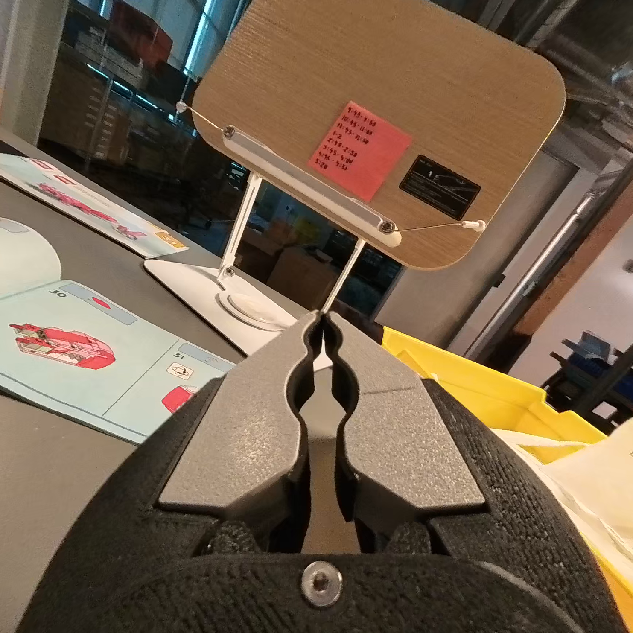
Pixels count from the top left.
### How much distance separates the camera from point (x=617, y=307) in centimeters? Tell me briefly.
413.6 cm from the camera.

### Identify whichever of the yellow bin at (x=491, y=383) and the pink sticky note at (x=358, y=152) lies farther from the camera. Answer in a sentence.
My answer is the pink sticky note.

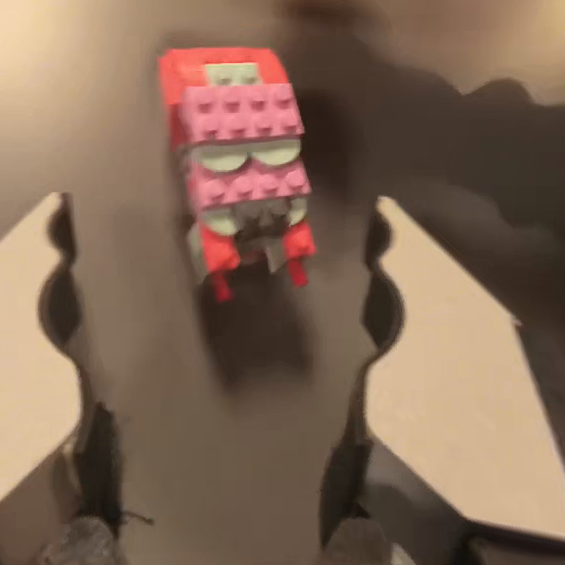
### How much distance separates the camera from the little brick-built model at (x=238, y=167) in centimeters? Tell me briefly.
14.2 cm from the camera.

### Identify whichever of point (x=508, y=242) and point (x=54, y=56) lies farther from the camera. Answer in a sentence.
My answer is point (x=508, y=242).

